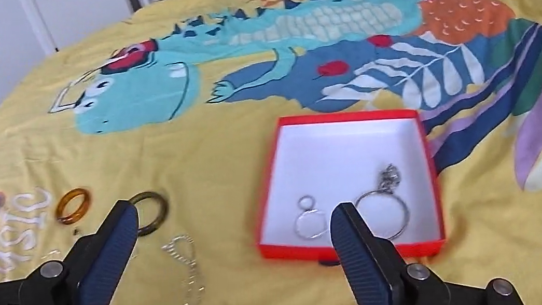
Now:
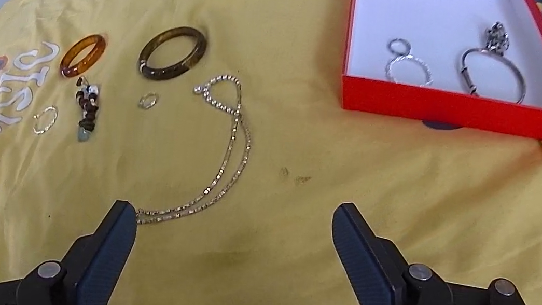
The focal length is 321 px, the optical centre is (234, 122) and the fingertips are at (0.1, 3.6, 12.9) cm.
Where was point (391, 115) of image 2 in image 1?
[297, 259]
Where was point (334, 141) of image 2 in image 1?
[256, 281]
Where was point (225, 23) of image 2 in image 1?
[180, 188]
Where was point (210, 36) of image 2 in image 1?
[170, 201]
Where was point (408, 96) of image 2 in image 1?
[306, 252]
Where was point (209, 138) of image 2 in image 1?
[175, 282]
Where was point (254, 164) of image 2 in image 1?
[205, 299]
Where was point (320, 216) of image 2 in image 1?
out of view
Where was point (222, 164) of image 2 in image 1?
[184, 300]
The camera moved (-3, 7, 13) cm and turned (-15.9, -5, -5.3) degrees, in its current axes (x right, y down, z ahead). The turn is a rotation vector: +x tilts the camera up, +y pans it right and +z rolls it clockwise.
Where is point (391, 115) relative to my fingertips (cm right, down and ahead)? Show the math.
Match in image 1: (297, 259)
Lens distortion: too large to triangulate
Estimated depth ≈ 21.7 cm
Right of the camera ≈ 11.6 cm
Down from the camera ≈ -0.5 cm
From the fingertips = (right, down, depth) - fingertips = (11.6, -0.5, 21.7) - (0.1, 3.6, 12.9) = (11.5, -4.1, 8.8) cm
Between the fingers? no
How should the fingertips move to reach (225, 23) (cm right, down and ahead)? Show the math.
Match in image 1: (180, 188)
Lens distortion: too large to triangulate
Estimated depth ≈ 33.7 cm
Right of the camera ≈ -1.0 cm
Down from the camera ≈ -10.8 cm
From the fingertips = (right, down, depth) - fingertips = (-1.0, -10.8, 33.7) - (0.1, 3.6, 12.9) = (-1.1, -14.4, 20.8) cm
Between the fingers? no
